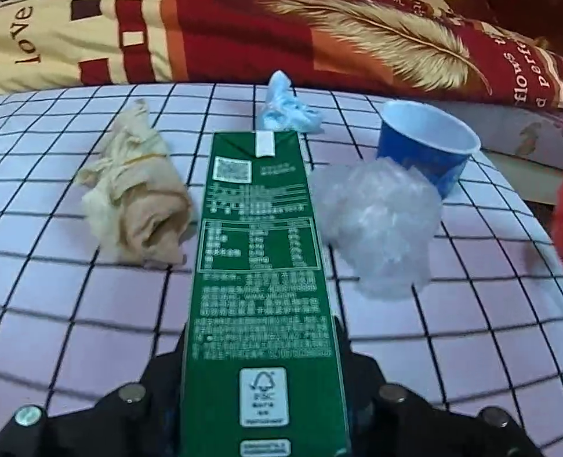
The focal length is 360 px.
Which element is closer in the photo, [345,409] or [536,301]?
[345,409]

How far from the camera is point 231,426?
6.7cm

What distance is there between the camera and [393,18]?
1.450 feet

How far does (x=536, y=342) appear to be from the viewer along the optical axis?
170 millimetres

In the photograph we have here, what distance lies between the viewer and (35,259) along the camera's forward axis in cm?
17.3

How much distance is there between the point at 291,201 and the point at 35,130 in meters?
0.308

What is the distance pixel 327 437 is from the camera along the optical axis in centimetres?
6.6

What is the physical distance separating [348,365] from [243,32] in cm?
41.4

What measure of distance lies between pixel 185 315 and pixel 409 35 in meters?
0.479

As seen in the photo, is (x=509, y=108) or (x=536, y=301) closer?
(x=536, y=301)

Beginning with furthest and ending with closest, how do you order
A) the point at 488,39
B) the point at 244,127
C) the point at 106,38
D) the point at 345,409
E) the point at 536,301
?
the point at 488,39 > the point at 106,38 > the point at 244,127 > the point at 536,301 > the point at 345,409

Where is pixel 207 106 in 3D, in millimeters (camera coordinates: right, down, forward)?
(-74, -124, 337)

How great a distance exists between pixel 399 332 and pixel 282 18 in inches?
15.60

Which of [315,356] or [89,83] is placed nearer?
[315,356]

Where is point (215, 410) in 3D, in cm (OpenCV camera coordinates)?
(-1.4, 4.0, 7.0)

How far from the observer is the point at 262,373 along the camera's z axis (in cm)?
7.7

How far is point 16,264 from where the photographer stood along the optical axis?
0.168m

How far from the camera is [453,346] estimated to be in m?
0.167

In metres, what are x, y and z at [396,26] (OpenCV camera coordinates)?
(0.171, -0.292, 0.435)

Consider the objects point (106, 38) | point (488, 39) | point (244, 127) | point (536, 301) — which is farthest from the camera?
point (488, 39)

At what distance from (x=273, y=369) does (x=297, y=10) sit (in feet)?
1.519

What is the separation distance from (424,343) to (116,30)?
457 millimetres

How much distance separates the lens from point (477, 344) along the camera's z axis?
168 mm
